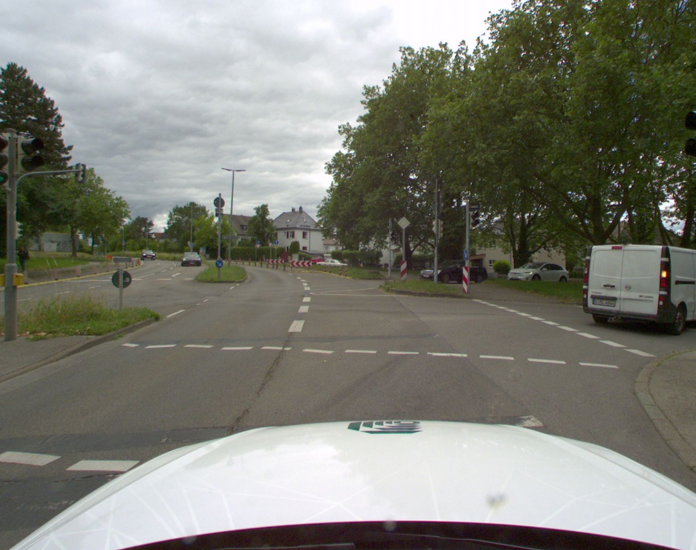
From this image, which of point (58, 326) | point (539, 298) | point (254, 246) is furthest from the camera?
point (254, 246)

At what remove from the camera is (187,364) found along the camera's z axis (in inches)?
259

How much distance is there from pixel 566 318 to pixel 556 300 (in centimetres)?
508

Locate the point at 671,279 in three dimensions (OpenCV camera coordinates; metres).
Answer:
(6.83, 0.10, 8.83)

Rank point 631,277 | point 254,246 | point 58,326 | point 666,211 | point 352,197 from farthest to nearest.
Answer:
point 254,246 > point 352,197 > point 666,211 > point 631,277 > point 58,326

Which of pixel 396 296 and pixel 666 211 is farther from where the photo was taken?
pixel 666 211

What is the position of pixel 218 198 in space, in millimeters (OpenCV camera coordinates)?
(-6934, -4161, 24422)

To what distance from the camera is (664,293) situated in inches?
344

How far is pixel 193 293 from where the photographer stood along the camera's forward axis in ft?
58.3

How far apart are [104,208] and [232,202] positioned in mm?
39652

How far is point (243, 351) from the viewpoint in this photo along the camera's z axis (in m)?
7.19

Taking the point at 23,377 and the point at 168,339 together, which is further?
the point at 168,339

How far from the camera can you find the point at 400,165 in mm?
33881

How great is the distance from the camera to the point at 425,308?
12.0m

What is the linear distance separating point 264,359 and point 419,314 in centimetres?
524

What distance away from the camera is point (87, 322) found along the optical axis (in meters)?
8.94

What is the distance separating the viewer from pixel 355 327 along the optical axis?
9280mm

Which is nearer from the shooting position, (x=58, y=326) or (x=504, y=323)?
(x=58, y=326)

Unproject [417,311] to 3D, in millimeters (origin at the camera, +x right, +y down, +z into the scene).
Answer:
(1849, 928, 11386)

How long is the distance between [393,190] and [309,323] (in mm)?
24993

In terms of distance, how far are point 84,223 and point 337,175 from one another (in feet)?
136

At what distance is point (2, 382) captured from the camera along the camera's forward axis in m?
5.98

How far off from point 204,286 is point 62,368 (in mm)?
15548
